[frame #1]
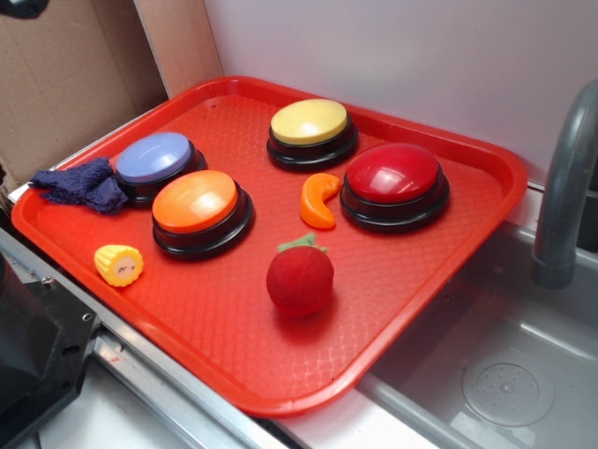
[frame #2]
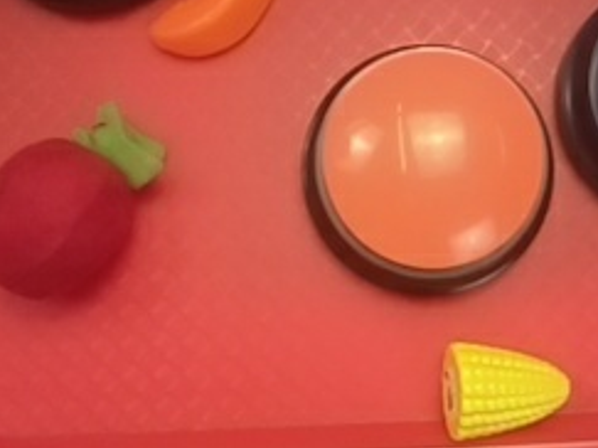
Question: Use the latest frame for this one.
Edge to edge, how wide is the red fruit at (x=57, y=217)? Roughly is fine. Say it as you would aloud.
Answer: five centimetres

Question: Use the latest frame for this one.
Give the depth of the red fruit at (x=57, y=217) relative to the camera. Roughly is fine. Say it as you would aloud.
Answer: twenty-five centimetres

